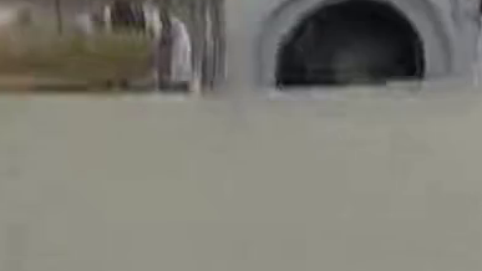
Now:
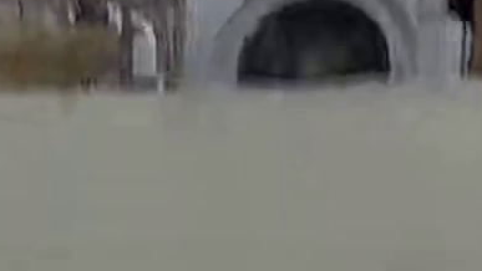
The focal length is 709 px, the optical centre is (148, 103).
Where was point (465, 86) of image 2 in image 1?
out of view
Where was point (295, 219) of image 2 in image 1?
[337, 219]
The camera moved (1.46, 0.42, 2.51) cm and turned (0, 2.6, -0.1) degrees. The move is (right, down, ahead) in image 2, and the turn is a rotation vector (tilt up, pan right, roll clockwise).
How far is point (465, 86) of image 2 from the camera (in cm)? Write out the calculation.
Match in image 1: out of view, so can't triangulate
Depth ≈ 106.5 cm
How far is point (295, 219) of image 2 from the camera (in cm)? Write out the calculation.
Match in image 1: (337, 219)
Lens distortion: too large to triangulate
Depth ≈ 62.3 cm
